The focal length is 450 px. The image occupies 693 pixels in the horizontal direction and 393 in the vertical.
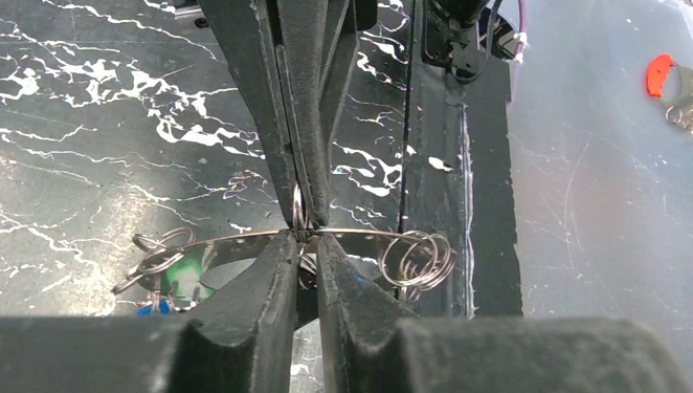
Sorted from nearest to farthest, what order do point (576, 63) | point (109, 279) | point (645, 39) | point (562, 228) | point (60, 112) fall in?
point (109, 279) < point (60, 112) < point (562, 228) < point (576, 63) < point (645, 39)

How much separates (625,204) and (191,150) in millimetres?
472

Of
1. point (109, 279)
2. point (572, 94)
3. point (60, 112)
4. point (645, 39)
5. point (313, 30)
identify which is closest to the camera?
point (313, 30)

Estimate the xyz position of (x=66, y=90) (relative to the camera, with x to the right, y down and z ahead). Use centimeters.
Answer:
(-21.8, -8.2, 33.2)

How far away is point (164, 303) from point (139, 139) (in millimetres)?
130

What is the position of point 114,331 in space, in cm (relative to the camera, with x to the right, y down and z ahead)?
(-1.7, 1.0, 3.2)

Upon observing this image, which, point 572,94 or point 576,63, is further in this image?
point 576,63

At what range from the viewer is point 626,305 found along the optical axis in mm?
460

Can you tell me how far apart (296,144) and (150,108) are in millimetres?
272

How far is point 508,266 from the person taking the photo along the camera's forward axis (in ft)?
1.391

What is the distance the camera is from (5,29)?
334mm

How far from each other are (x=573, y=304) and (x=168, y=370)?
0.468 m

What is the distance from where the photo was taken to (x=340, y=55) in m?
0.167

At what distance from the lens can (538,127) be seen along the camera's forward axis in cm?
53.0

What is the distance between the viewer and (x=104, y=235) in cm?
30.0

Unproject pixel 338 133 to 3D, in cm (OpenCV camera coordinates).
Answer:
(-0.8, -5.8, 41.6)

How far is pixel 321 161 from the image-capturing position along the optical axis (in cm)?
13.5

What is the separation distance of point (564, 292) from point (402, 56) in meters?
0.287

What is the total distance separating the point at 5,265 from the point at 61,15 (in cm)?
21.8

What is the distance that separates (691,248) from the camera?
1.766 ft

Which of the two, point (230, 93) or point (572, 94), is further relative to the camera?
point (572, 94)

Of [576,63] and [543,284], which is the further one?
[576,63]

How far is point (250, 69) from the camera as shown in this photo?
0.123m
